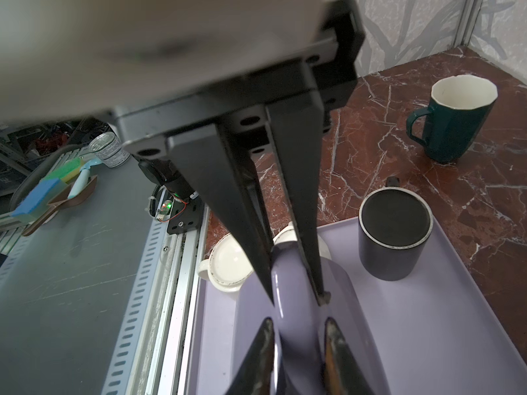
- To get farther from the dark green mug seen at <459, 123>, which way should the gripper slide sideways in the camera's view, right or left?
- left
- Should a centred tool travel away from or towards the left side of the frame to grab the dark green mug seen at <459, 123>?
- away from
